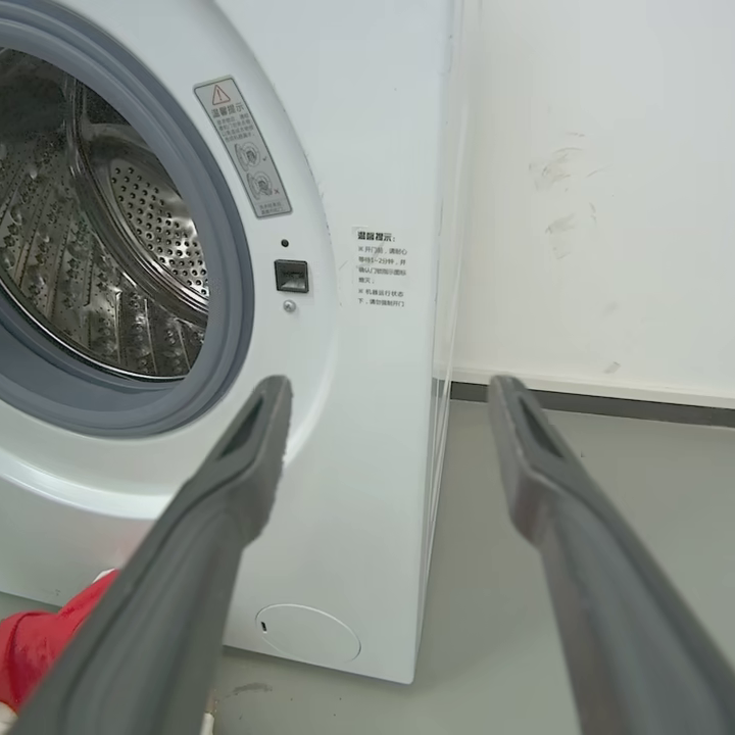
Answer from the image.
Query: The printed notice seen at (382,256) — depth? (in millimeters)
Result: approx. 302 millimeters
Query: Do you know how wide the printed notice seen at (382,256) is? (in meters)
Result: approx. 0.031 meters
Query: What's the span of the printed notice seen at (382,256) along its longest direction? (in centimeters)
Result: approx. 4.7 centimeters
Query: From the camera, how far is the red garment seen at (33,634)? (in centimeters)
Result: approx. 46.0 centimeters
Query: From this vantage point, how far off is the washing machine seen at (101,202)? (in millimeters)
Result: approx. 781 millimeters
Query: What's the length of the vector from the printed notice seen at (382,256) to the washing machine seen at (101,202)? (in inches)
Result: approx. 26.7 inches
